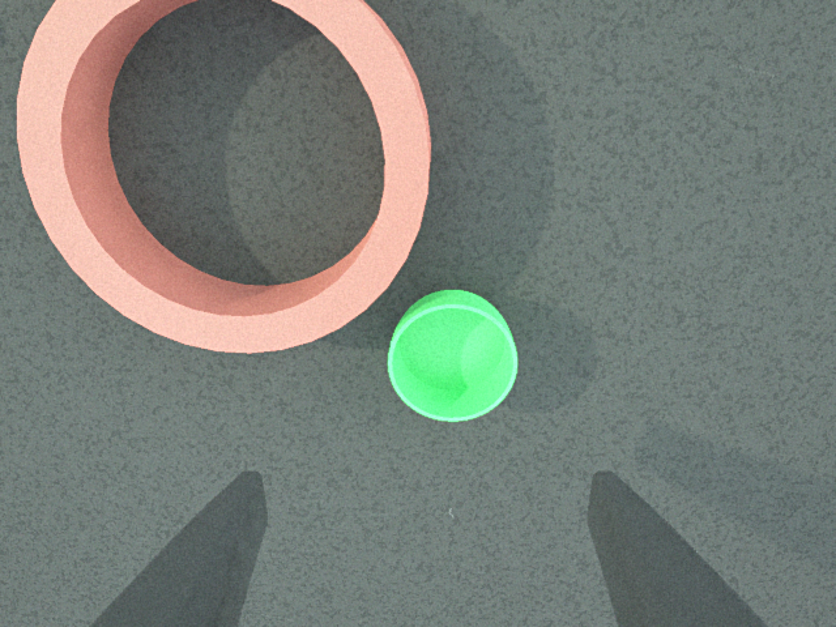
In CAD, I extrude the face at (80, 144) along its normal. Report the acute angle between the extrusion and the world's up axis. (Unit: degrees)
approx. 90°
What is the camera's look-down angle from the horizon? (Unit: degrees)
approx. 69°
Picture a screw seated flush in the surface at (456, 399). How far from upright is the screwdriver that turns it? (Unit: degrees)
approx. 83°
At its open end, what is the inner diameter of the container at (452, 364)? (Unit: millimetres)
approx. 32 mm
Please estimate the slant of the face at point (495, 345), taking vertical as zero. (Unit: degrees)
approx. 90°
